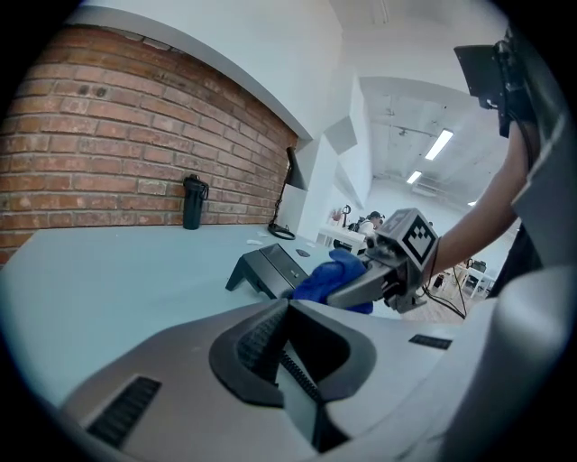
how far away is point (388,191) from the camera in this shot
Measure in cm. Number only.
425.2
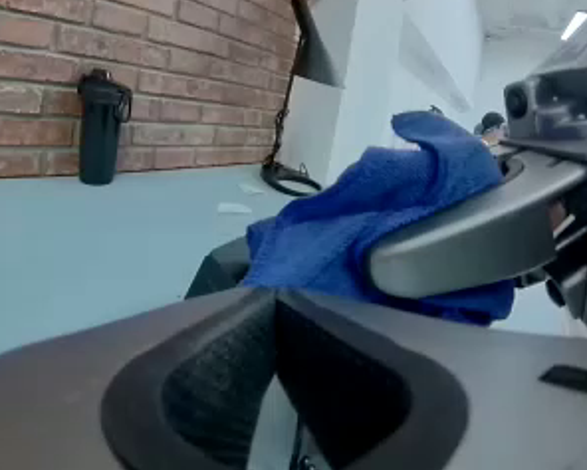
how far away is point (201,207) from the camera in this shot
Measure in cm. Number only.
53.7
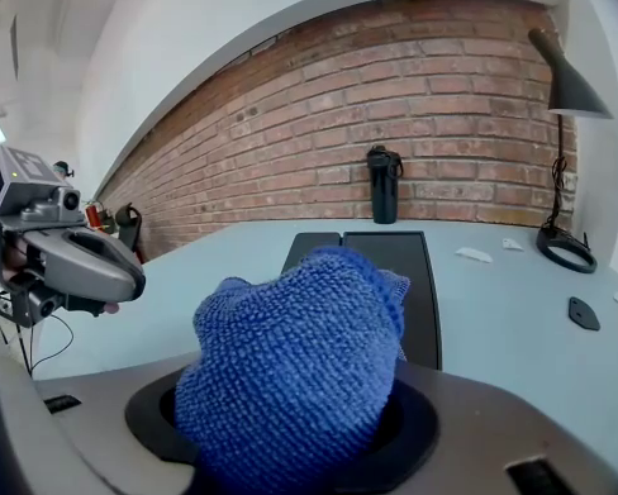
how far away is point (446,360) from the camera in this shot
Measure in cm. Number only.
14.7
